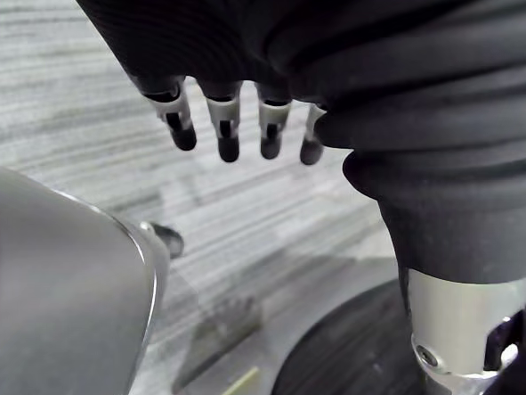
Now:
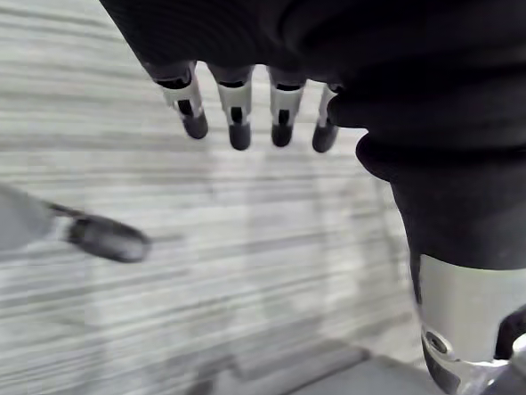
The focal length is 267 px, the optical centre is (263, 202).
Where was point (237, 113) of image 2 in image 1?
on the gripper
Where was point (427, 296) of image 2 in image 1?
on the gripper
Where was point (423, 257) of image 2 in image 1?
on the gripper
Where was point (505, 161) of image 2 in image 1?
on the gripper
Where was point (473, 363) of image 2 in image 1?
on the gripper
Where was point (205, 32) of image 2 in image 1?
on the gripper
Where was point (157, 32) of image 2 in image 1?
on the gripper
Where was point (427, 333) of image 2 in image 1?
on the gripper
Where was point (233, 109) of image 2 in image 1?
on the gripper
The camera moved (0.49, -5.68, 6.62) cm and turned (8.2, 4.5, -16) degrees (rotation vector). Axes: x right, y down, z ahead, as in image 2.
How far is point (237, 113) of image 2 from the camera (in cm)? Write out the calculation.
Match in image 1: it moves with the camera, so can't triangulate
Depth by eye ≈ 15.0 cm
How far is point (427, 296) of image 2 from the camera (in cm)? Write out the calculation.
Match in image 1: it moves with the camera, so can't triangulate
Depth by eye ≈ 7.6 cm
